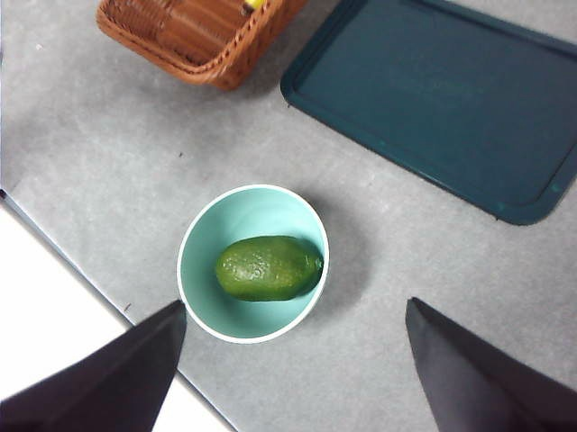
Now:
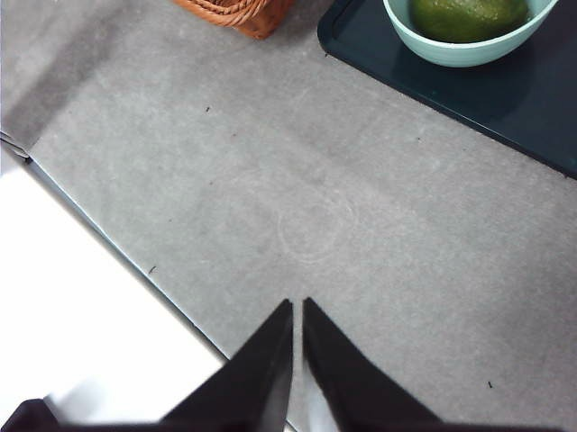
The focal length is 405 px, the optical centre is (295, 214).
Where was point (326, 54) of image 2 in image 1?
[289, 105]
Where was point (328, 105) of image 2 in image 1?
[290, 152]
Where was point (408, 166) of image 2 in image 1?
[361, 209]
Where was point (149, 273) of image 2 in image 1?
[125, 310]
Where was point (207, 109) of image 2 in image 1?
[180, 154]
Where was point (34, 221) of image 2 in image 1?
[15, 261]
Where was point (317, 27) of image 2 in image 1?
[280, 81]
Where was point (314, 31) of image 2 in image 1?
[277, 85]
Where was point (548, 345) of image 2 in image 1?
hidden
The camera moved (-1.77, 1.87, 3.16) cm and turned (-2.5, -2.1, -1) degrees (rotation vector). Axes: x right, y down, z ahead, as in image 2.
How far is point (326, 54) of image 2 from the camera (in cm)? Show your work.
Match in image 1: (289, 105)
Lens distortion: small
Without the rotation = (289, 105) rotated by (2.5, 2.1, 1) degrees = (306, 86)
Shift in y = 86 − 54 = 32 px
Pixels from centre = 86 − 214 = -128 px
Depth = (focal length × move down − pixels from centre × move ahead) / shift = (405 × 1.87 − (-128) × 3.16) / 32 = (757.35 − (-404.48)) / 32 = 1161.83 / 32 = 36.3 cm
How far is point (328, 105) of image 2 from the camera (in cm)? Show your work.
Match in image 1: (290, 152)
Lens distortion: small
Without the rotation = (290, 152) rotated by (2.5, 2.1, 1) degrees = (306, 134)
Shift in y = 134 − 105 = 29 px
Pixels from centre = 134 − 214 = -80 px
Depth = (focal length × move down − pixels from centre × move ahead) / shift = (405 × 1.87 − (-80) × 3.16) / 29 = (757.35 − (-252.8)) / 29 = 1010.15 / 29 = 34.8 cm
